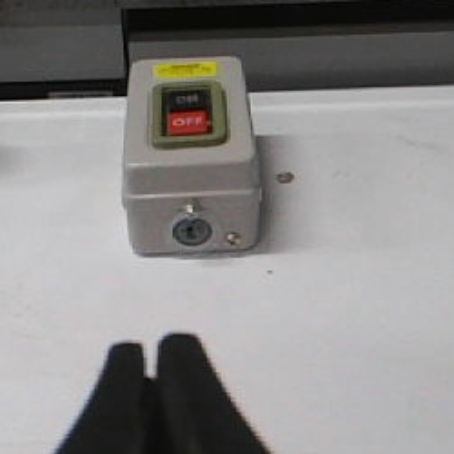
How much jaw opening does the grey control box require? A rough figure will do.
6cm

What's the camera depth reading for the grey control box? A rough figure will do.
37cm

